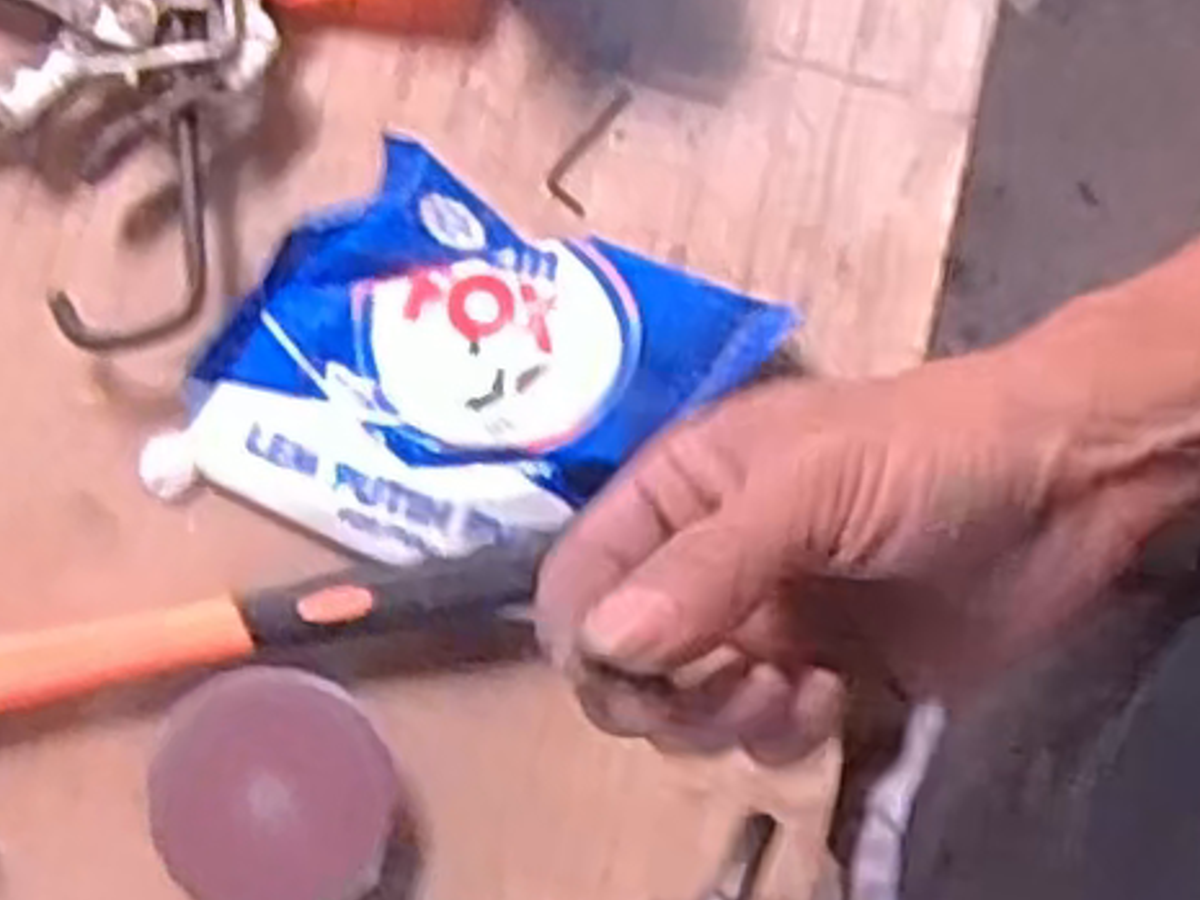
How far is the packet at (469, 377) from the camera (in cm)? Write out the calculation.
Edge pixels: (144, 483), (794, 319)
True span ≈ 23.2 cm
Apparent span = √((794 - 144)² + (483 - 319)²) = 670 px
Focal length ≈ 1700 px
Depth = focal length · true span / apparent span = 1700 · 23.2 / 670 = 58.9 cm
